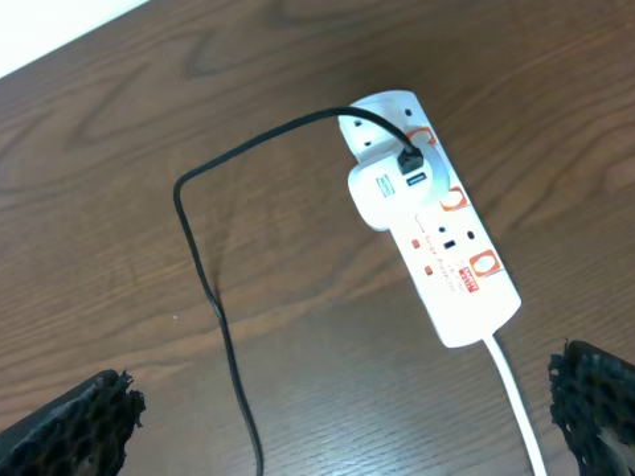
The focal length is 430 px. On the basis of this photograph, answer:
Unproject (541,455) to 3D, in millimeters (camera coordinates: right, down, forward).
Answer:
(164, 159, 308)

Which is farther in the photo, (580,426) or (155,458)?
(155,458)

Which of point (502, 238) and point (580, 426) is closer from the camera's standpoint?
point (580, 426)

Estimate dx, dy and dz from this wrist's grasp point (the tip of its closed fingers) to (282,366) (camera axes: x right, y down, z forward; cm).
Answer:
(-3.1, 7.2, 26.0)

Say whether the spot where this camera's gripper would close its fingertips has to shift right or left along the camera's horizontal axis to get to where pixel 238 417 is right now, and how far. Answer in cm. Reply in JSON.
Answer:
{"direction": "left", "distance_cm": 6.7}

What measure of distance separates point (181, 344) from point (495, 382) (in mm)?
259

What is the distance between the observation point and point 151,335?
1.251ft

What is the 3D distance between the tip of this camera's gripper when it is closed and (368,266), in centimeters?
26.0

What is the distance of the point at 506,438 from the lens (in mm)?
316

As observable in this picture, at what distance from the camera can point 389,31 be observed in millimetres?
376

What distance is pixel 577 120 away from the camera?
0.34 metres

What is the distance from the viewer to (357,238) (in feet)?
1.17

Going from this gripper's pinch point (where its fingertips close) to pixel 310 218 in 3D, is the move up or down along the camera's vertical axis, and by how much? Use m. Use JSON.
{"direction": "up", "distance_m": 0.051}

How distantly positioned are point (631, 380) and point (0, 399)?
19.57 inches

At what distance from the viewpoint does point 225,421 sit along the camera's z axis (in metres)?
0.36

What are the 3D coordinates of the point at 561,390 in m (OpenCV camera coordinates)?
(0.048, 0.030, 0.083)

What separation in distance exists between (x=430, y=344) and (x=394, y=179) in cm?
13.4

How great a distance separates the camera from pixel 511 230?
33.5cm

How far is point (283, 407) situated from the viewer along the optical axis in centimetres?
35.0

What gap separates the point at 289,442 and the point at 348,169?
22.9 centimetres

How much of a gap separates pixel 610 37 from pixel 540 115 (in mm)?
86

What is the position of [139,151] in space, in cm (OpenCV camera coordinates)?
(-16.8, -8.2, 40.9)

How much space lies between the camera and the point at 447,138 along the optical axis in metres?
0.35

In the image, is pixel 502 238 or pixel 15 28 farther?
pixel 15 28

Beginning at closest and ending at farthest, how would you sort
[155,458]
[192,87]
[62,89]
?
[155,458], [192,87], [62,89]

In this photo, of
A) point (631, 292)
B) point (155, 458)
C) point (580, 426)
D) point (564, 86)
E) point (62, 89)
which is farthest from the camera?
point (62, 89)

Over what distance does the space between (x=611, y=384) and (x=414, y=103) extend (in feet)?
1.00
